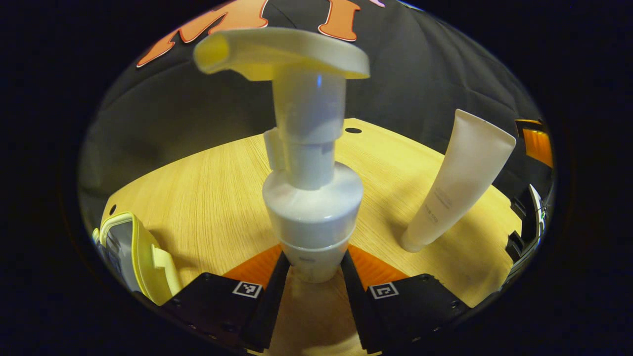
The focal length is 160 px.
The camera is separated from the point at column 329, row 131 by 60 mm.
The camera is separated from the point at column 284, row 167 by 84 mm.
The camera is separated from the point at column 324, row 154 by 66 mm.
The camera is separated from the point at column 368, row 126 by 519 mm.
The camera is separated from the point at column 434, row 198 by 115 mm.
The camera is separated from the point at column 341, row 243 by 86 mm.
